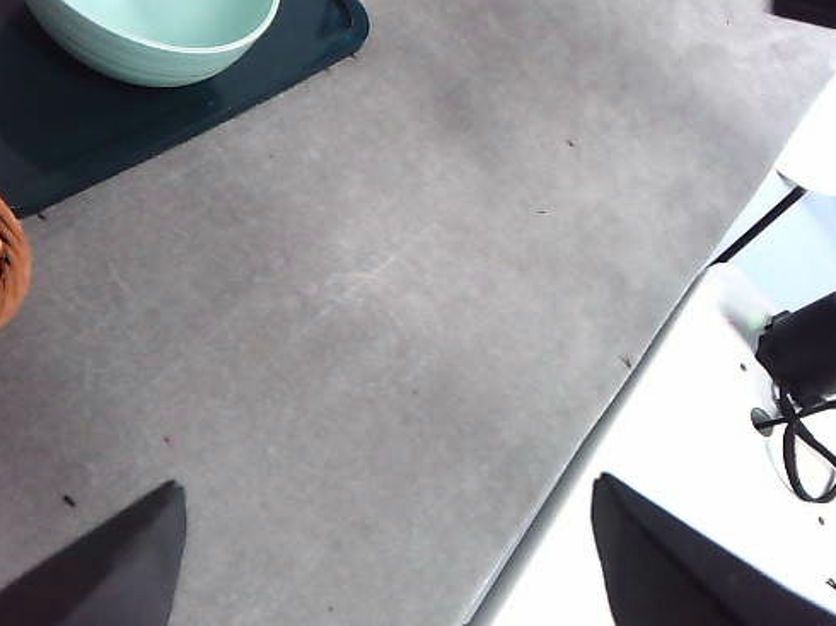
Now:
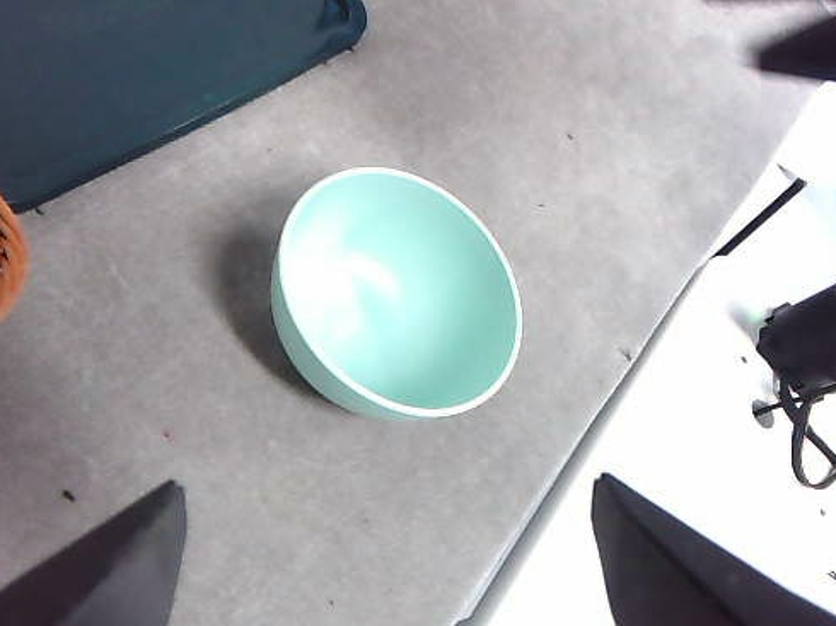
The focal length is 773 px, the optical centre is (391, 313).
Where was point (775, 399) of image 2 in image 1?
[774, 409]
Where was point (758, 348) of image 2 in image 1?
[757, 356]
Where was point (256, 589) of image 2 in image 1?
[256, 595]
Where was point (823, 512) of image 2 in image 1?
[822, 520]
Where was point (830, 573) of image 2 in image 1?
[829, 582]
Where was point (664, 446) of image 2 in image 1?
[664, 453]
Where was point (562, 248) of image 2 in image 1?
[562, 255]
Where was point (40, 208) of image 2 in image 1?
[42, 213]
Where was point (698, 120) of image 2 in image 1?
[698, 128]
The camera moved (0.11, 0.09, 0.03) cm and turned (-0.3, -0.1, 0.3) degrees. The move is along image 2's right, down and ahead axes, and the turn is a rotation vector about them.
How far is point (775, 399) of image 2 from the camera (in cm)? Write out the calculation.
In image 1: (774, 409)
Lens distortion: small
Corrected for the turn = (774, 409) rotated by (0.3, 0.1, -0.3) degrees = (776, 403)
Parallax in y = 403 − 399 = 4 px, too small to triangulate
Estimated depth ≈ 51.7 cm
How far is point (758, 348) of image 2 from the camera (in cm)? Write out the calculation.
In image 1: (757, 356)
Lens distortion: small
Corrected for the turn = (757, 356) rotated by (0.3, 0.1, -0.3) degrees = (759, 350)
Parallax in y = 350 − 348 = 2 px, too small to triangulate
Estimated depth ≈ 53.1 cm
